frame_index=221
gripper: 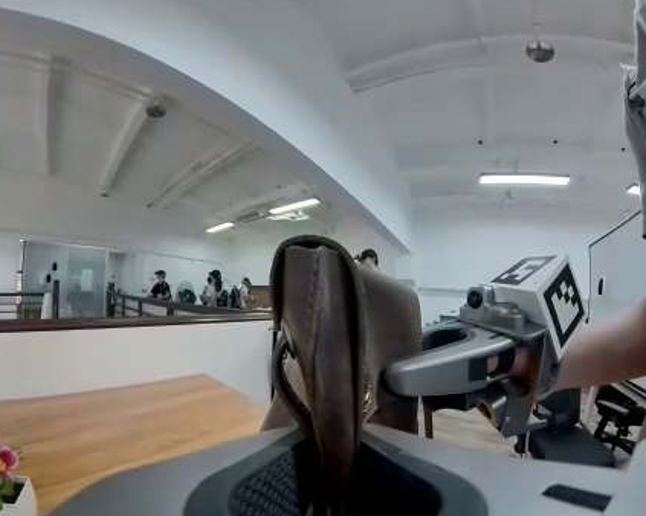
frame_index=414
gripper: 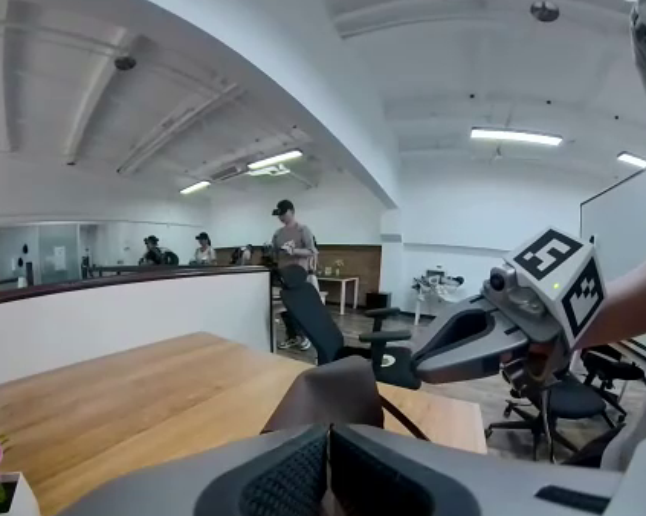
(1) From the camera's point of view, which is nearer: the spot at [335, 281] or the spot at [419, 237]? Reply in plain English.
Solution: Out of the spot at [335, 281] and the spot at [419, 237], closest to the camera is the spot at [419, 237].
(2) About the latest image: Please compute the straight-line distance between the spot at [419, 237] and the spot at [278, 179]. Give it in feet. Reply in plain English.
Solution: The actual distance between the spot at [419, 237] and the spot at [278, 179] is close to 11.6 ft.
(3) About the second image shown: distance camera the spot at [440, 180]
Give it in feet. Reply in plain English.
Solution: The z-distance from the camera to the spot at [440, 180] is 13.3 ft.
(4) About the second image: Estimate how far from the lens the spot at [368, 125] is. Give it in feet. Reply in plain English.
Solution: Looking through the camera, the spot at [368, 125] is about 9.3 ft away.
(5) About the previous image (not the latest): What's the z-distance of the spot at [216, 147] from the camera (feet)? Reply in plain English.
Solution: Looking through the camera, the spot at [216, 147] is about 11.9 ft away.
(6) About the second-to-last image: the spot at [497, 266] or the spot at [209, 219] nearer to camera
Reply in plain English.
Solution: Of the spot at [497, 266] and the spot at [209, 219], the camera is closer to the spot at [497, 266].
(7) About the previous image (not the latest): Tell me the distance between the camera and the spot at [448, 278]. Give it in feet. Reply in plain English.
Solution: The spot at [448, 278] lies at roughly 13.0 ft from the camera.
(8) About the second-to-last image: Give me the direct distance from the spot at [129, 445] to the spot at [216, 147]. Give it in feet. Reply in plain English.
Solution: The vector from the spot at [129, 445] to the spot at [216, 147] has a length of 13.9 ft.
